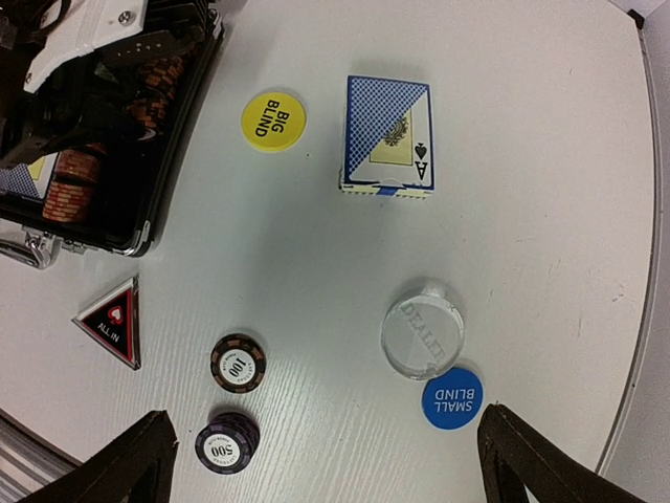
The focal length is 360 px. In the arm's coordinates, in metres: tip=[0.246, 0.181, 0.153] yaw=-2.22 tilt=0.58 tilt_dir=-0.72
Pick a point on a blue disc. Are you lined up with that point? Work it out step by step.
Blue disc: at (452, 400)
Spot straight below the gripper: (315, 350)
Gap right in the image ≈ 0.103 m
Gap up in the image ≈ -0.045 m
Image right, in the arm's axes = (cos(yaw), sin(yaw)) = (cos(-2.22), sin(-2.22)) = (-0.605, -0.797)
Image up, in the arm's axes = (-sin(yaw), cos(yaw)) = (0.797, -0.605)
Move = gap right · image right + gap up · image up = 0.103 · (-0.605, -0.797) + (-0.045) · (0.797, -0.605) = (-0.098, -0.055) m
Goal = tip + move = (0.246, 0.181) + (-0.098, -0.055) = (0.148, 0.126) m
Length of the move = √((-0.098)² + (-0.055)²) = 0.112 m
Lined up (within 0.02 m)? 0.112 ≥ 0.02, so no
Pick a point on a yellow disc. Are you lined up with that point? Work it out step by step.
Yellow disc: at (273, 117)
Spot straight below the gripper: (315, 350)
Gap right in the image ≈ -0.030 m
Gap up in the image ≈ 0.174 m
Image right, in the arm's axes = (cos(yaw), sin(yaw)) = (cos(-2.22), sin(-2.22)) = (-0.605, -0.797)
Image up, in the arm's axes = (-sin(yaw), cos(yaw)) = (0.797, -0.605)
Move = gap right · image right + gap up · image up = -0.030 · (-0.605, -0.797) + 0.174 · (0.797, -0.605) = (0.157, -0.081) m
Goal = tip + move = (0.246, 0.181) + (0.157, -0.081) = (0.403, 0.100) m
Length of the move = √(0.157² + (-0.081)²) = 0.177 m
Lined up (within 0.02 m)? 0.177 ≥ 0.02, so no
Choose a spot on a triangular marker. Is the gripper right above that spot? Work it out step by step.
Triangular marker: at (108, 320)
Spot straight below the gripper: (315, 350)
Gap right in the image ≈ -0.161 m
Gap up in the image ≈ 0.018 m
Image right, in the arm's axes = (cos(yaw), sin(yaw)) = (cos(-2.22), sin(-2.22)) = (-0.605, -0.797)
Image up, in the arm's axes = (-sin(yaw), cos(yaw)) = (0.797, -0.605)
Move = gap right · image right + gap up · image up = -0.161 · (-0.605, -0.797) + 0.018 · (0.797, -0.605) = (0.112, 0.117) m
Goal = tip + move = (0.246, 0.181) + (0.112, 0.117) = (0.358, 0.298) m
Length of the move = √(0.112² + 0.117²) = 0.162 m
Lined up (within 0.02 m)? 0.162 ≥ 0.02, so no
